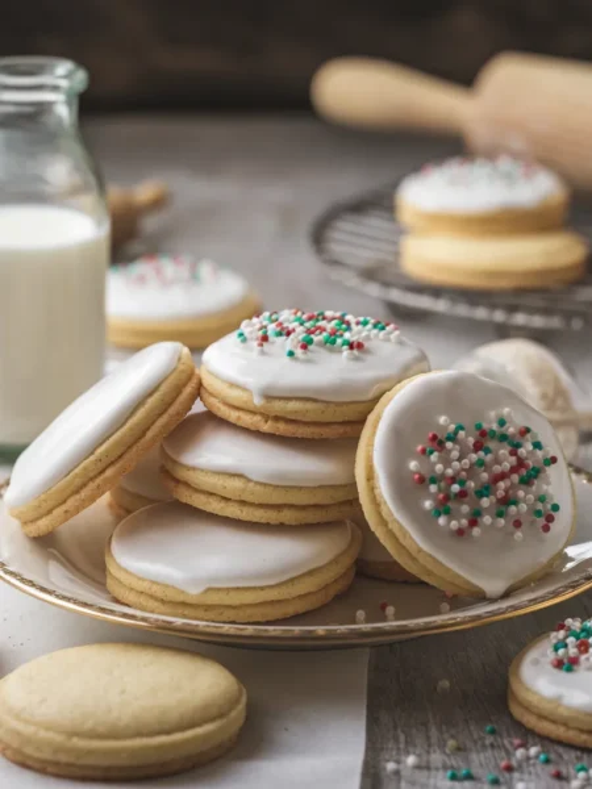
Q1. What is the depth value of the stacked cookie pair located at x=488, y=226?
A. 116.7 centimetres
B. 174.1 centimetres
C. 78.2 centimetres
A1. C

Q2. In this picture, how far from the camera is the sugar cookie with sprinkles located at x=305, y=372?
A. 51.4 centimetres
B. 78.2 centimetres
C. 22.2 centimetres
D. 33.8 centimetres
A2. A

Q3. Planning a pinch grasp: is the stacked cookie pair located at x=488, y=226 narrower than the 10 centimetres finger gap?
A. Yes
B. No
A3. A

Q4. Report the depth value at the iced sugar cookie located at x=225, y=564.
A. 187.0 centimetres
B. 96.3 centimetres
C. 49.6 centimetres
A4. C

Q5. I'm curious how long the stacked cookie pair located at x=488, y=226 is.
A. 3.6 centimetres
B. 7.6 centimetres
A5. B

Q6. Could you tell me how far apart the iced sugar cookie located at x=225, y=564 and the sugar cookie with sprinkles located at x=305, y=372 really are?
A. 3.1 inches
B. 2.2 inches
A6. B

